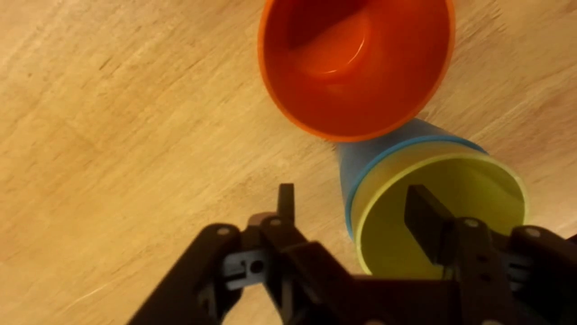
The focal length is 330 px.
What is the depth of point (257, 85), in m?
0.22
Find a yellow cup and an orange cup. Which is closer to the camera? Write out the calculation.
Yellow cup: pixel (479, 200), depth ≈ 17.9 cm
Orange cup: pixel (355, 53), depth ≈ 20.6 cm
Comparison: 17.9 < 20.6
Closer: yellow cup
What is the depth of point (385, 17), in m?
0.18
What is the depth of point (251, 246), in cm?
11.7
